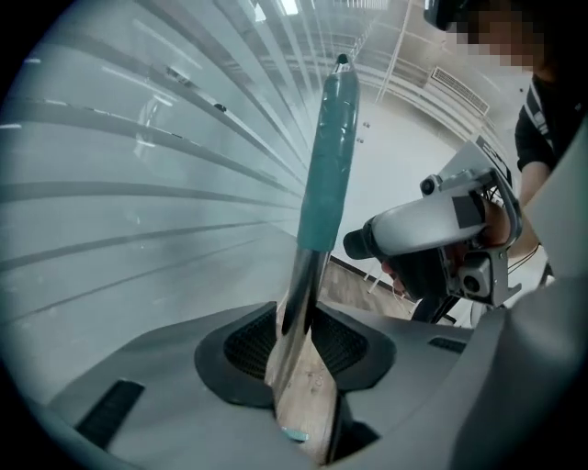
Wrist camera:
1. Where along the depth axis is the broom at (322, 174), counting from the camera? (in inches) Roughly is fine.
Roughly 3 inches
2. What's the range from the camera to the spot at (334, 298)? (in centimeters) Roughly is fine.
Roughly 119 centimeters
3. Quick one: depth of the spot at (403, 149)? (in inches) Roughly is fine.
Roughly 61 inches
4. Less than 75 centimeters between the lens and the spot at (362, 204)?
No
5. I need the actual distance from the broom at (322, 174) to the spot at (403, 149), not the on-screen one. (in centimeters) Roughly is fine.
Roughly 247 centimeters
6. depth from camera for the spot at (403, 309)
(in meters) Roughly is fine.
Roughly 1.48 meters
